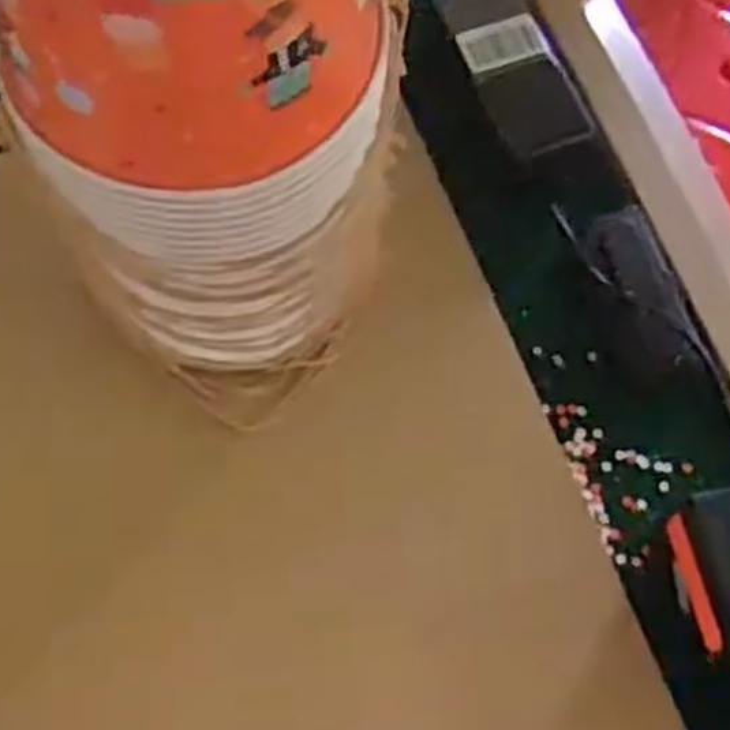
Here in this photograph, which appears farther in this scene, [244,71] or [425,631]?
[425,631]

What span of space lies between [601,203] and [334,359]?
18.3 cm

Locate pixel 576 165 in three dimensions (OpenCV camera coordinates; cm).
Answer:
(12.5, -11.8, 64.0)

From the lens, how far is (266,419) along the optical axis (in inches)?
24.44

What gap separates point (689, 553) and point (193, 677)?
10.85 inches

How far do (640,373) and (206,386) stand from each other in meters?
0.248

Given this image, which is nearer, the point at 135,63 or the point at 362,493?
the point at 135,63

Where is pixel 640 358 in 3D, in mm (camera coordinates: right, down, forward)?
(157, -4, 624)

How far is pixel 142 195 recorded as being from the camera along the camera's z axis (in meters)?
0.452

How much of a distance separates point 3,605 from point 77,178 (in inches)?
10.90

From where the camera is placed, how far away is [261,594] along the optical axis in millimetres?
619

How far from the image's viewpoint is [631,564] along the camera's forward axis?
59.8 cm

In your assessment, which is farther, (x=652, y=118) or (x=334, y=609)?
(x=652, y=118)

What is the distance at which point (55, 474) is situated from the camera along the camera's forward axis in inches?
24.54

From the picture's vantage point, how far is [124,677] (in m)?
0.614

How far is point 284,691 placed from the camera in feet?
2.006

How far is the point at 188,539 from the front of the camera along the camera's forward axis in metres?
0.623

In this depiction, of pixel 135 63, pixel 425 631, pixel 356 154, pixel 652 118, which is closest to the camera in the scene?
pixel 135 63

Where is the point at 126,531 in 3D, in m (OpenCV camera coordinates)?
(-0.135, 0.094, 0.623)

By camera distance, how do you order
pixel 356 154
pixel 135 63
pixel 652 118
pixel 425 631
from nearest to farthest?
1. pixel 135 63
2. pixel 356 154
3. pixel 425 631
4. pixel 652 118

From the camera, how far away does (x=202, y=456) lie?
62.4 cm

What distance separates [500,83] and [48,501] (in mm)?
360

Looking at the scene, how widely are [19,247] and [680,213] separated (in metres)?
0.394
